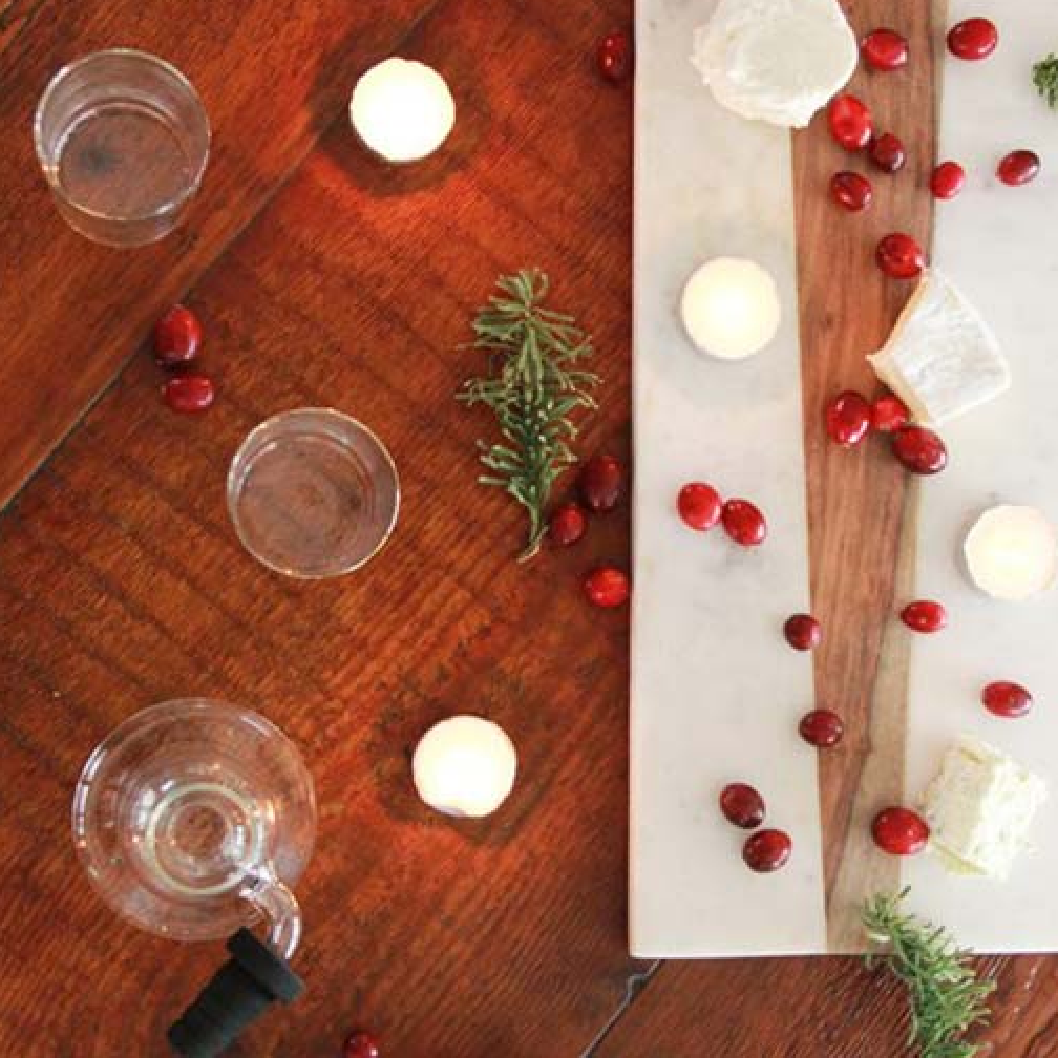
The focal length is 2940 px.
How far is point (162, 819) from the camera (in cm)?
101.6
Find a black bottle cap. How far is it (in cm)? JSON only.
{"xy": [234, 1000], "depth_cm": 97.2}
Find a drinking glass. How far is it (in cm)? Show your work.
Location: (120, 145)
Opposite edges: (112, 47), (131, 244)
Size in the image = √((131 - 112)² + (244 - 47)²) = 198 px
Real size ≈ 6.9 cm
Depth = focal length × real size / size in the image = 2940 × 6.9 / 198 = 102.5 cm
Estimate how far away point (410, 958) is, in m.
1.053
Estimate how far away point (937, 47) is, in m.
1.068
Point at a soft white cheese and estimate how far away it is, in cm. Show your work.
Location: (775, 49)
Opposite edges: (693, 53), (857, 45)
Size in the image = √((857 - 693)² + (53 - 45)²) = 164 px
Real size ≈ 5.8 cm
Depth = focal length × real size / size in the image = 2940 × 5.8 / 164 = 104.0 cm
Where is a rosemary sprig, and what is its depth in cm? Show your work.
Location: (530, 393)
Opposite edges: (527, 267), (530, 557)
Size in the image = √((530 - 527)² + (557 - 267)²) = 290 px
Real size ≈ 10.2 cm
Depth = focal length × real size / size in the image = 2940 × 10.2 / 290 = 103.4 cm
